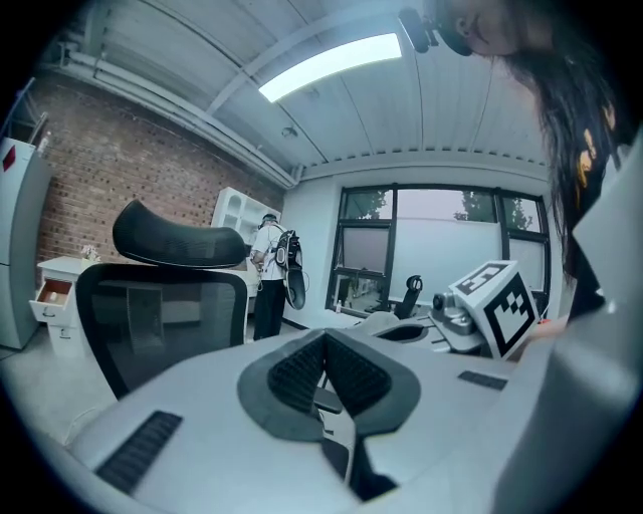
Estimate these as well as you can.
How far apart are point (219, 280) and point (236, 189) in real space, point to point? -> Around 2.03m.
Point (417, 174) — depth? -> It's roughly 1.80m from the lens.
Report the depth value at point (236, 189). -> Depth: 1.97m.
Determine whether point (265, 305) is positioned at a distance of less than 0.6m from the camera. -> nope
